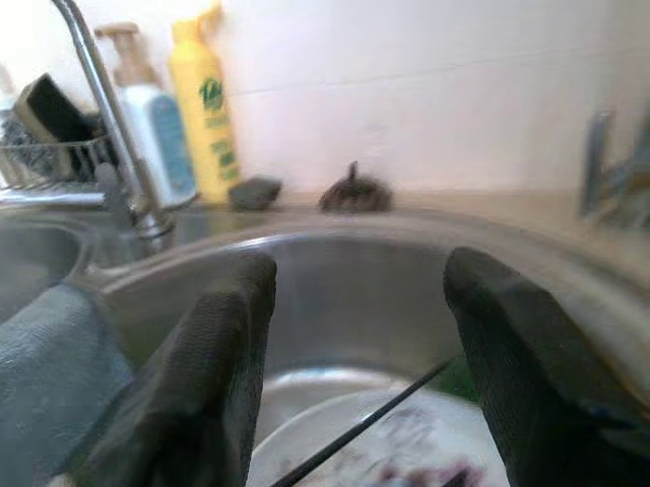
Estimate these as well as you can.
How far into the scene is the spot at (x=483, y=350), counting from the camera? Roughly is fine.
Around 8 cm.
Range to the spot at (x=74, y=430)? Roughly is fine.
About 29 cm.
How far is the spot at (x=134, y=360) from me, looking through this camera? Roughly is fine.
The spot at (x=134, y=360) sits about 34 cm away.
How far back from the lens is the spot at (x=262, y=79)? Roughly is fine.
The spot at (x=262, y=79) sits about 43 cm away.
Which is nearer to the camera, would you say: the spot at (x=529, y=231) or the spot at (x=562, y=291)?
The spot at (x=562, y=291) is nearer the lens.
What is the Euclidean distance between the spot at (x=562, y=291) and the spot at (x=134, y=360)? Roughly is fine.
Straight line: 32 cm.
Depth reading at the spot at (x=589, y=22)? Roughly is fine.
About 34 cm from the camera.
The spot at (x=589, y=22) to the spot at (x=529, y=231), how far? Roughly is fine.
They're about 18 cm apart.
